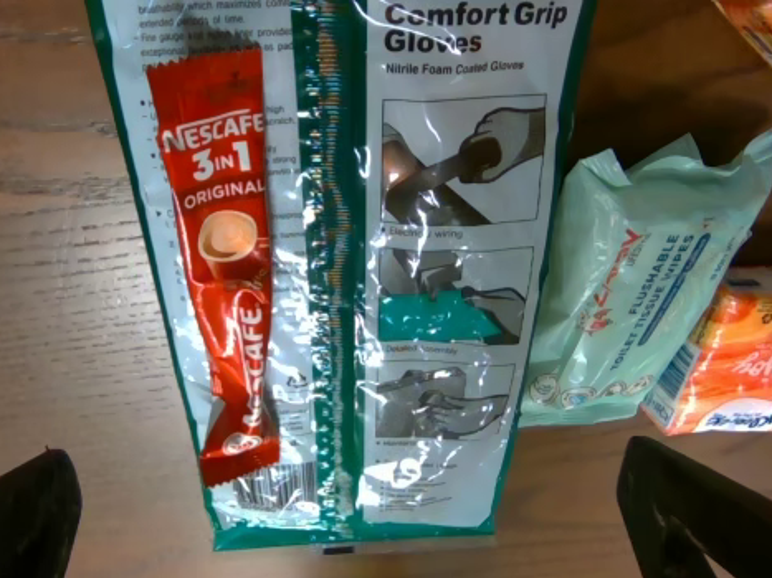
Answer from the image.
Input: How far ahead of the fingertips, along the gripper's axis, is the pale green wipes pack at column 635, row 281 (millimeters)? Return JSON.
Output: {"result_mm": 95}
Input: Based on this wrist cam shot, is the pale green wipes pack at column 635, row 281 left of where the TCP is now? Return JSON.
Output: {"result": false}
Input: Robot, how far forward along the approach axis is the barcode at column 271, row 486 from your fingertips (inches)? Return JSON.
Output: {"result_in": 4.2}
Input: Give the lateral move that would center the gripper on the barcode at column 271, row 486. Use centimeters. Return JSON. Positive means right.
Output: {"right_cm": -2.9}
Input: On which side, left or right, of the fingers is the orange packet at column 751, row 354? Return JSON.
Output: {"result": "right"}
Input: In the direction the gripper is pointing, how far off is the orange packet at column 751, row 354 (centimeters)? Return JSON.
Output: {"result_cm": 11.0}
